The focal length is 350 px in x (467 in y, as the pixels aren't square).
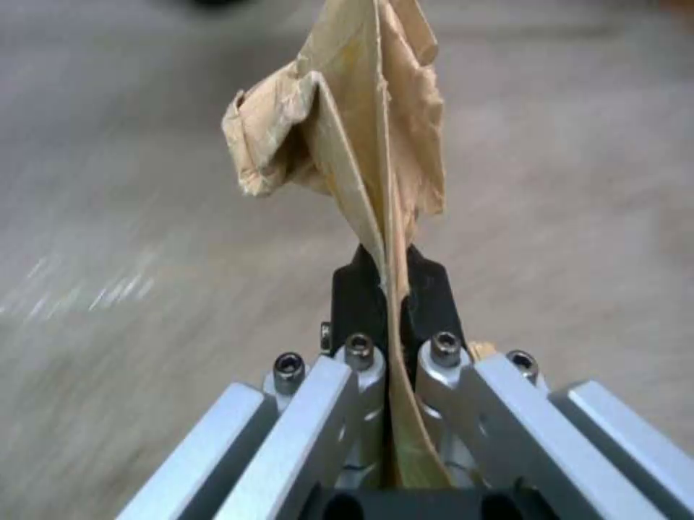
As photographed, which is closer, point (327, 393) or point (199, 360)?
point (327, 393)

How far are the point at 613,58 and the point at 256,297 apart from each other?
25.79 inches

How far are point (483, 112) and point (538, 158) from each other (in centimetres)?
8.5

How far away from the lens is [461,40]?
563mm

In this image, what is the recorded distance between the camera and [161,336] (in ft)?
0.831

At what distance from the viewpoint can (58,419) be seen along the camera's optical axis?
0.218 m

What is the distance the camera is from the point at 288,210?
13.05 inches

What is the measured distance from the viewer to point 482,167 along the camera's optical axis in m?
0.395

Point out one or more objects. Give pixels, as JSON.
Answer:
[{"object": "bag", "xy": [362, 145]}]

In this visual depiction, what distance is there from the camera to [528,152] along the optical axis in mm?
419

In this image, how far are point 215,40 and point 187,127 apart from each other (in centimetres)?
16.4

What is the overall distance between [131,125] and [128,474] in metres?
0.285

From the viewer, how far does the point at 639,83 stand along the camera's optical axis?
0.541 m

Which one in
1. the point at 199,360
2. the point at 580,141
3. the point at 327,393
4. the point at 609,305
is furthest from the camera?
the point at 580,141

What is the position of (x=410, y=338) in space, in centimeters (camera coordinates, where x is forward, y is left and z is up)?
(9.8, -1.7, -1.6)

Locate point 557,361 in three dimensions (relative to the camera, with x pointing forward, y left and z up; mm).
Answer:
(273, -163, -59)

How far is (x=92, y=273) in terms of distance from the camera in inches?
10.85

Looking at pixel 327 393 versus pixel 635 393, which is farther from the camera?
pixel 635 393
